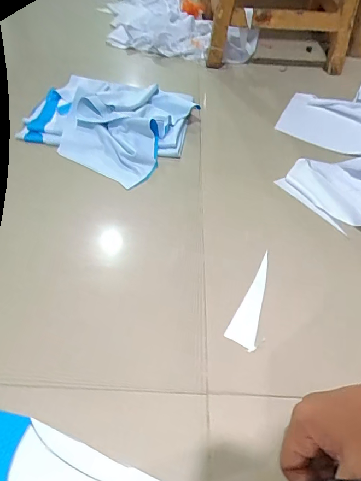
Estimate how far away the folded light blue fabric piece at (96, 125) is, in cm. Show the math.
Edges: (48, 92), (181, 153)
True size ≈ 26.7 cm
Size in pixels = √((181 - 48)² + (153 - 92)²) = 146 px
Focal length ≈ 390 px
Distance = focal length × true size / size in pixels = 390 × 26.7 / 146 = 71.3 cm
